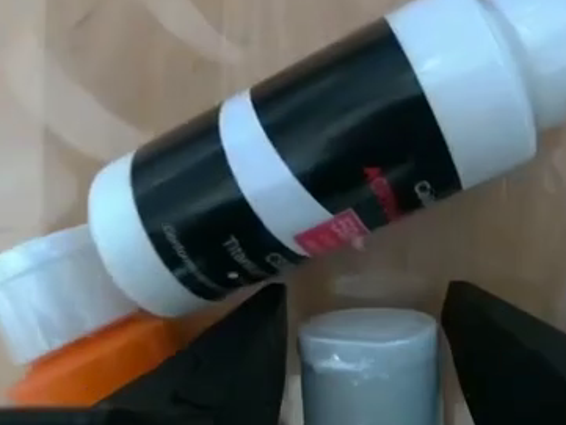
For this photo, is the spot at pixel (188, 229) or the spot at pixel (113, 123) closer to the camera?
the spot at pixel (188, 229)

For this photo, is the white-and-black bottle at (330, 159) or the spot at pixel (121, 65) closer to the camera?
the white-and-black bottle at (330, 159)

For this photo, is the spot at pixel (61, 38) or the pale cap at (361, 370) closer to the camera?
the pale cap at (361, 370)

